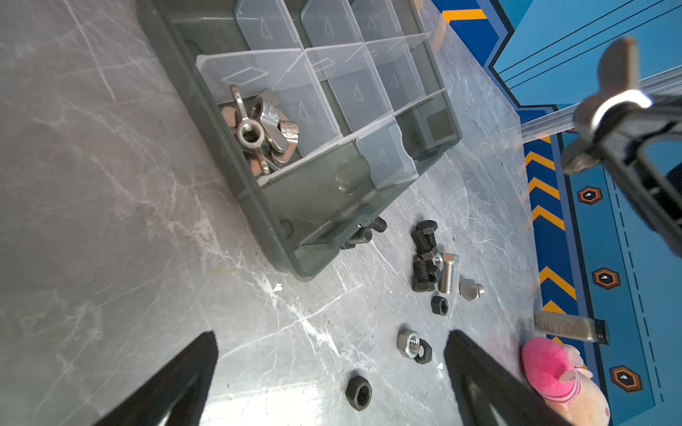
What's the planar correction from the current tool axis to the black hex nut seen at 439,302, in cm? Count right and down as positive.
13.8, 14.8
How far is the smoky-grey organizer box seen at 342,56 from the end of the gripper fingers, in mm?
212
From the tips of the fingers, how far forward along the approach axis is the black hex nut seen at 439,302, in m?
0.158
